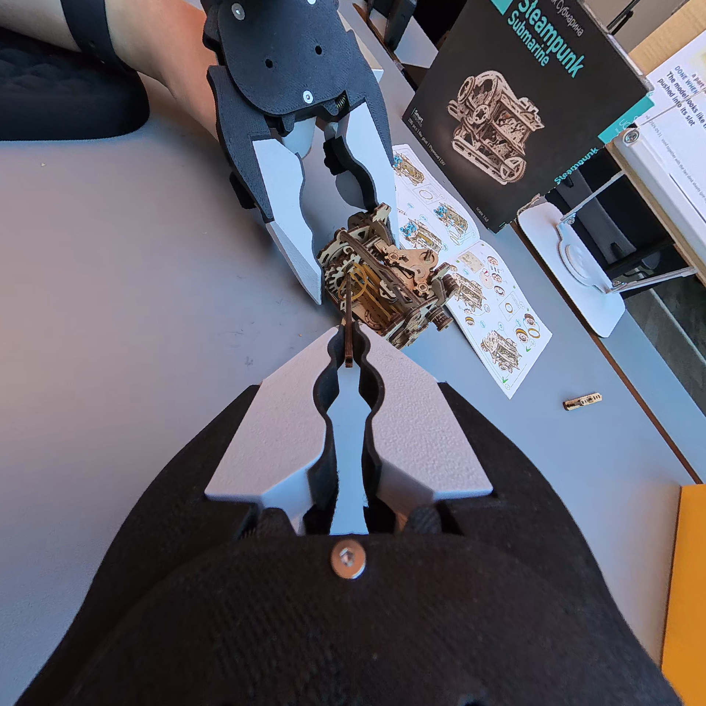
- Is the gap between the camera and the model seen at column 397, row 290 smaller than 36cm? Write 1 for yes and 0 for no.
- 1
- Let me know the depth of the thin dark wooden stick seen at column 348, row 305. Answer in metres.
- Estimated at 0.163m.
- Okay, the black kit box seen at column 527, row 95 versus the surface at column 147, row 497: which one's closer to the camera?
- The surface at column 147, row 497 is nearer the lens.
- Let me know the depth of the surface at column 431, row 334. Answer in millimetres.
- Roughly 277mm from the viewpoint.
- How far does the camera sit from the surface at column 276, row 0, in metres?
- Depth: 0.146m.
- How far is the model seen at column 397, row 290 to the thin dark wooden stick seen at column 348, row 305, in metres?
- roughly 0.041m
